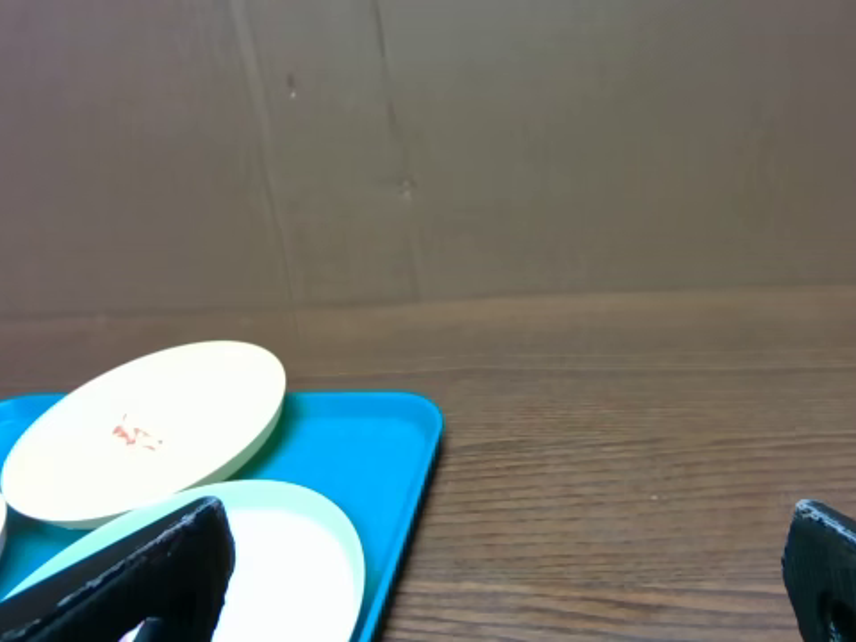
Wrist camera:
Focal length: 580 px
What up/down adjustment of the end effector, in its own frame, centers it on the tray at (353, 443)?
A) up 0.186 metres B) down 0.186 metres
B

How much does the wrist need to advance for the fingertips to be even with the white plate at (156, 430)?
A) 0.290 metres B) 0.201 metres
A

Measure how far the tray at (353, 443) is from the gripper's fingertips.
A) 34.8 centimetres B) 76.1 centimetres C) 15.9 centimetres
A

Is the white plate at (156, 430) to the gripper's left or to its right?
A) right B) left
B

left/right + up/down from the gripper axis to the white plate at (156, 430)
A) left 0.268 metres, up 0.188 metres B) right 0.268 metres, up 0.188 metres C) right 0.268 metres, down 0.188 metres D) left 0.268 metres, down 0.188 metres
D

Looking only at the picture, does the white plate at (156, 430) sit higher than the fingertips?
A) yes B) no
A

